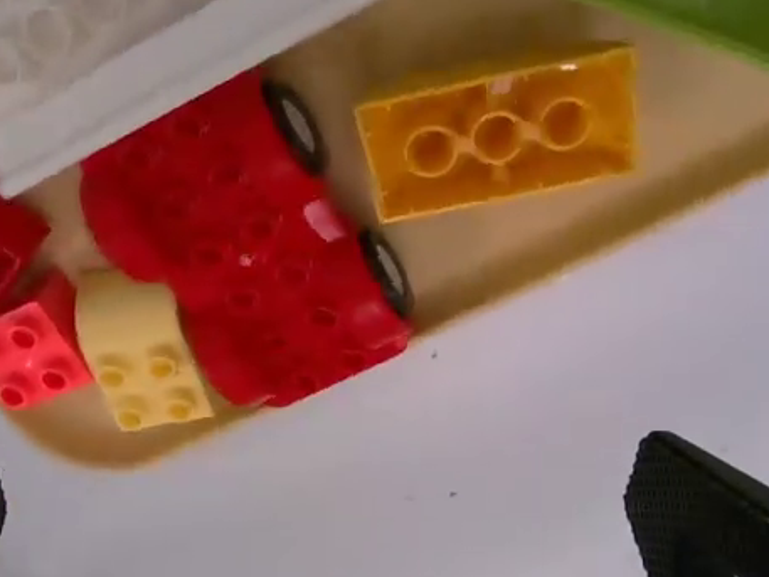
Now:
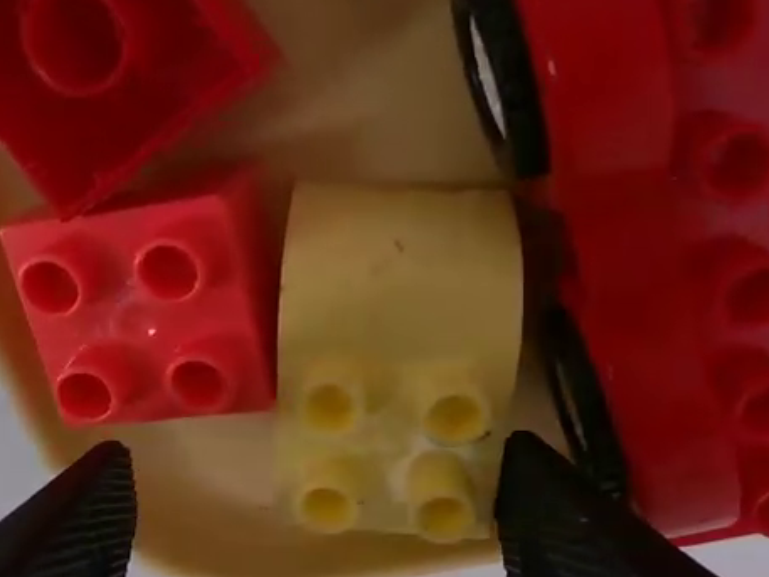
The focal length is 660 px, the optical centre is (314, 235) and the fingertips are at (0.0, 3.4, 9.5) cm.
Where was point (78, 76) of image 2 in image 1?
out of view
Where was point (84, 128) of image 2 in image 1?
out of view
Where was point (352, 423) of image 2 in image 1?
[124, 381]
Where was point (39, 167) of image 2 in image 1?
out of view
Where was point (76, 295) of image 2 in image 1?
out of view
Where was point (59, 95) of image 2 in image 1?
out of view
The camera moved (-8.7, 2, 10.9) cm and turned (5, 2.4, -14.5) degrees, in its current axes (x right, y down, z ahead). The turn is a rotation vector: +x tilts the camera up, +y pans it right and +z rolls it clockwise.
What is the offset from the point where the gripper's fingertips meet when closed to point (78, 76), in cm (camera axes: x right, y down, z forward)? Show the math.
In image 1: out of view, so can't triangulate
Estimated depth ≈ 8.3 cm
Right of the camera = (x − centre x) × depth ÷ focal length = (78 − 314) × 8.3 ÷ 660 = -3.0 cm
Down from the camera = (y − centre y) × depth ÷ focal length = (76 − 235) × 8.3 ÷ 660 = -2.0 cm
From the fingertips = (right, down, depth) − fingertips = (-3.0, -2.0, 8.3) − (0.0, 3.4, 9.5) = (-3.0, -5.4, -1.2) cm
If I closed now, would that point be between the fingertips? no
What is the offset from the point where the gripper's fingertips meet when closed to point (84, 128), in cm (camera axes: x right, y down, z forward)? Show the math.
In image 1: out of view, so can't triangulate
Estimated depth ≈ 8.6 cm
Right of the camera = (x − centre x) × depth ÷ focal length = (84 − 314) × 8.6 ÷ 660 = -3.0 cm
Down from the camera = (y − centre y) × depth ÷ focal length = (128 − 235) × 8.6 ÷ 660 = -1.4 cm
From the fingertips = (right, down, depth) − fingertips = (-3.0, -1.4, 8.6) − (0.0, 3.4, 9.5) = (-3.0, -4.8, -0.9) cm
If I closed now, would that point be between the fingertips? no
